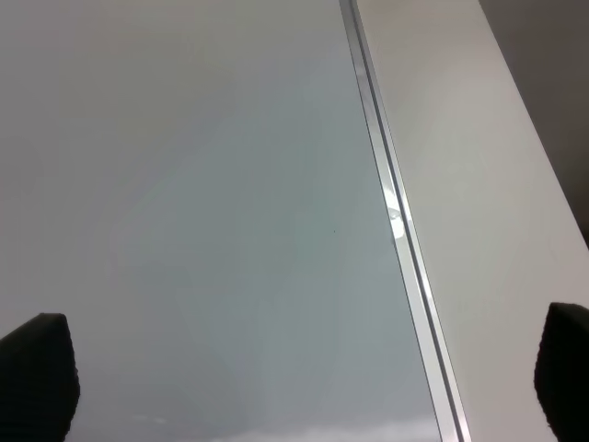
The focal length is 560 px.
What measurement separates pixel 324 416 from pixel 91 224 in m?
0.235

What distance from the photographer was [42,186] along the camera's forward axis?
0.470 m

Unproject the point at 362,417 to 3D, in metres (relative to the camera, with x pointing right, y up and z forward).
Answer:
(0.042, -0.126, 0.364)

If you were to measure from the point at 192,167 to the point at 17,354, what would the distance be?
39.5 centimetres

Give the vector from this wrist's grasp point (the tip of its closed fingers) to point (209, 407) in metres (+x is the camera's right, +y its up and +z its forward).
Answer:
(-0.059, -0.091, 0.247)

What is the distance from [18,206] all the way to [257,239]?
196mm

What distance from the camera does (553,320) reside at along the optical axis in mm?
115

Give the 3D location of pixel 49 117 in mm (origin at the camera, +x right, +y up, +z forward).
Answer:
(-225, 95, 514)

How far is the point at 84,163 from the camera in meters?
0.484

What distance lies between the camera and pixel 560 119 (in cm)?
90.0

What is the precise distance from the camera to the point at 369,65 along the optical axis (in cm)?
55.3

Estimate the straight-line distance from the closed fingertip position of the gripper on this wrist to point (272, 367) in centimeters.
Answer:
27.3

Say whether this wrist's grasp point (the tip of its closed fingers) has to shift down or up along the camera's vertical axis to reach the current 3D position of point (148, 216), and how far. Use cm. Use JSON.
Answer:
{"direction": "up", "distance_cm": 3.4}

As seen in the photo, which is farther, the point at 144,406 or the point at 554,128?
the point at 554,128

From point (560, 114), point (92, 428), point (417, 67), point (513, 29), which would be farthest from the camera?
point (560, 114)

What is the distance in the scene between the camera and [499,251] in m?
0.434

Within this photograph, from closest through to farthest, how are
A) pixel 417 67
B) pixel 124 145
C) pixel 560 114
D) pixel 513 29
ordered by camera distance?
pixel 124 145, pixel 417 67, pixel 513 29, pixel 560 114

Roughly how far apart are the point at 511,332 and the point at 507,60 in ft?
1.656

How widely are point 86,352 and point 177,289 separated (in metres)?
0.074

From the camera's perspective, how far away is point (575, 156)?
0.990 m

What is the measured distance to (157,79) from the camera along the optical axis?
0.545 m

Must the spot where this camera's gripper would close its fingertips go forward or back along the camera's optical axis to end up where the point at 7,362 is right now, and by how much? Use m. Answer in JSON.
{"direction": "back", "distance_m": 0.025}

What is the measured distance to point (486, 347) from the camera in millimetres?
390

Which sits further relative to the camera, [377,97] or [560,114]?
[560,114]

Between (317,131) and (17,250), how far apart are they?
0.265m

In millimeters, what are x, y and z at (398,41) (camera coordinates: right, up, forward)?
(104, 183, 574)
